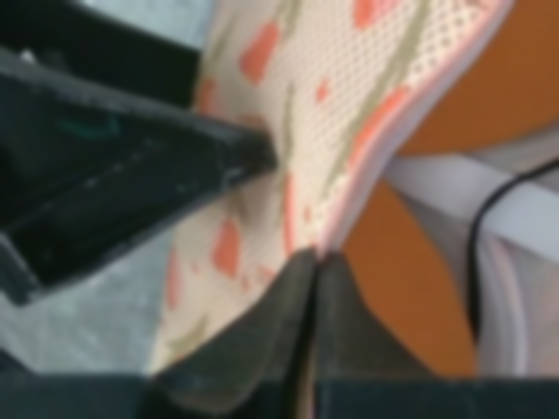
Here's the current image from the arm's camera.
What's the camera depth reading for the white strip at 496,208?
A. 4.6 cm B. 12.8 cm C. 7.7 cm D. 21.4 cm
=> D. 21.4 cm
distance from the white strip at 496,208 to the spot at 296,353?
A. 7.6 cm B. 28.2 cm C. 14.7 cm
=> C. 14.7 cm
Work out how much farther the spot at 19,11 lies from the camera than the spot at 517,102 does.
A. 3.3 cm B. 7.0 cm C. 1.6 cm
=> B. 7.0 cm
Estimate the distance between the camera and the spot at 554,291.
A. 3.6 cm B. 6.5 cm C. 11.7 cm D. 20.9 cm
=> D. 20.9 cm
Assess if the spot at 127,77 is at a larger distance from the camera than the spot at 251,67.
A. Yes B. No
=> A. Yes
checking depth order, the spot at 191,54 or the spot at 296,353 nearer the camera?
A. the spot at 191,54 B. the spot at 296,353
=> B. the spot at 296,353
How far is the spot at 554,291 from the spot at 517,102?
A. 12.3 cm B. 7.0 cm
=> B. 7.0 cm
